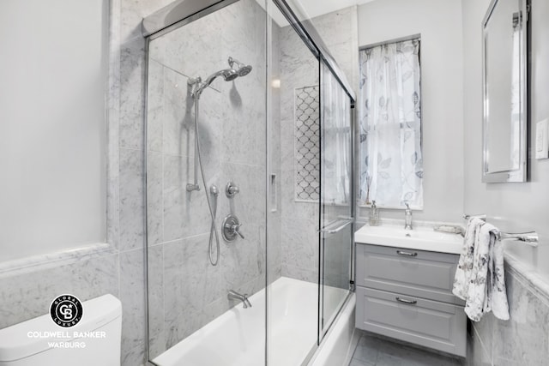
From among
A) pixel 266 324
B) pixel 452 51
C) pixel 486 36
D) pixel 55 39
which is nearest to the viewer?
pixel 55 39

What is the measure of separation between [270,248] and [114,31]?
1.19 m

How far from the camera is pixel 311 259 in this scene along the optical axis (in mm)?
2145

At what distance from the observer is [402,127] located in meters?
2.19

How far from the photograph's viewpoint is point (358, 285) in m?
1.90

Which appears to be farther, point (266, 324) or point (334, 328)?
point (334, 328)

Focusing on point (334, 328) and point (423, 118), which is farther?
point (423, 118)

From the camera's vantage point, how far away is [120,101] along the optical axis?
109 centimetres

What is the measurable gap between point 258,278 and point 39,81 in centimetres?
116

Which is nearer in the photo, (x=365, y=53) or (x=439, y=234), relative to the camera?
(x=439, y=234)

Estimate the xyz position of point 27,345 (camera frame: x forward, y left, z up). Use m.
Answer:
(0.71, 0.70, -0.46)

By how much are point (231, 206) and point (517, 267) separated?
1213mm

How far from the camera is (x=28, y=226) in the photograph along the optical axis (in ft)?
2.79

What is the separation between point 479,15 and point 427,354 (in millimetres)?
2448

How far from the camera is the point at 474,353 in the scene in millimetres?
1617

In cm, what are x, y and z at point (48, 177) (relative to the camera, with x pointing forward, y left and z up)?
(89, 80, 2)

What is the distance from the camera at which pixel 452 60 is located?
80.9 inches

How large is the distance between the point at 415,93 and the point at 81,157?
7.80ft

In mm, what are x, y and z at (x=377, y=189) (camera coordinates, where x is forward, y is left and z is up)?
(2275, -936, -62)

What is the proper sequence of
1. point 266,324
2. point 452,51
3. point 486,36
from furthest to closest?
point 452,51 > point 486,36 > point 266,324

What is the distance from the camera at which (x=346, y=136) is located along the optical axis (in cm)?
215

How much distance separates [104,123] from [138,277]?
71 cm

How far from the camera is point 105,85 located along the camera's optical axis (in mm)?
1049
